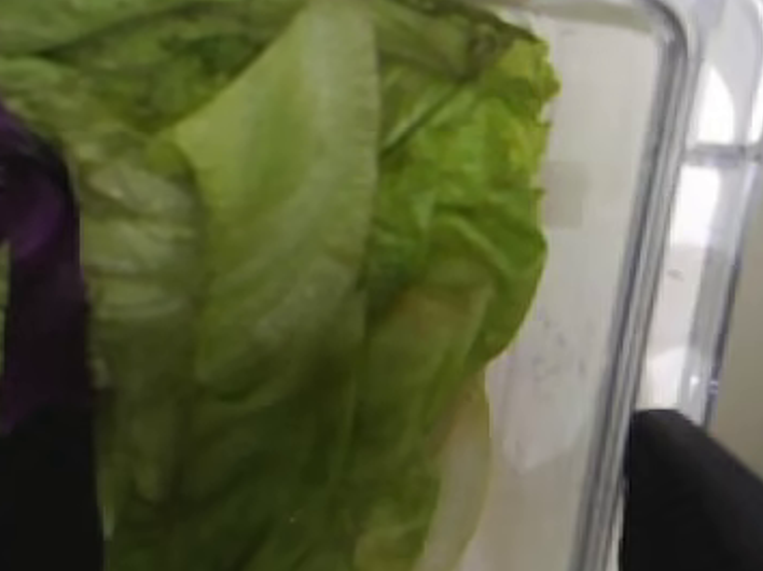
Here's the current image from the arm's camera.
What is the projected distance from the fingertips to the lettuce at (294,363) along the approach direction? Roughly 0.022 m.
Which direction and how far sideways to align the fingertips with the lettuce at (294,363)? Left: 0.009 m.
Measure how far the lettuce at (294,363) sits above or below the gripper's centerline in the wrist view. Up: 0.003 m.
